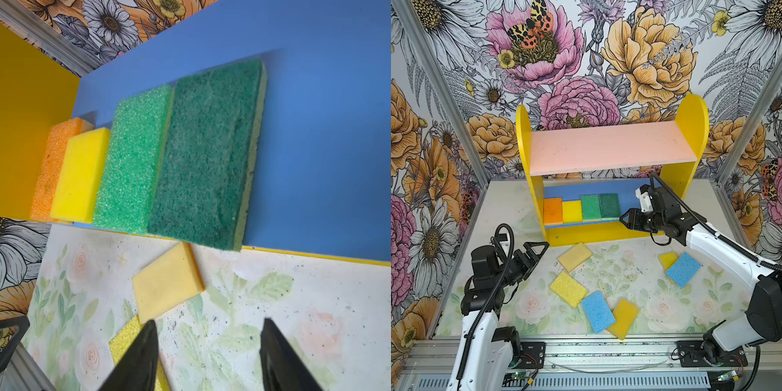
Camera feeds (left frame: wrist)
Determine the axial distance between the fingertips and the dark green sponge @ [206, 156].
7.8 centimetres
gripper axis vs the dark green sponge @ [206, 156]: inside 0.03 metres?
Nope
